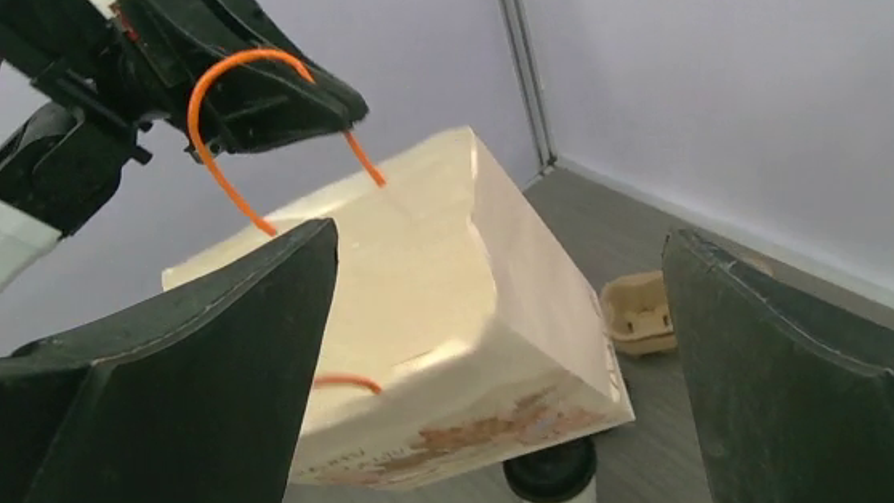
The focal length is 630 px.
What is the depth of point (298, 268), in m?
0.12
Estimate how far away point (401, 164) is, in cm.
33.7
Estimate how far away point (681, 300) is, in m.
0.13
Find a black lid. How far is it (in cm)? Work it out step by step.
Position in the image: (550, 476)
Edge pixels: (512, 488), (596, 462)
Size in the image = √((596 - 512)² + (488 - 462)²) = 88 px
Real size ≈ 8.1 cm
Distance = focal length · real size / size in the image = 630 · 8.1 / 88 = 58.0 cm
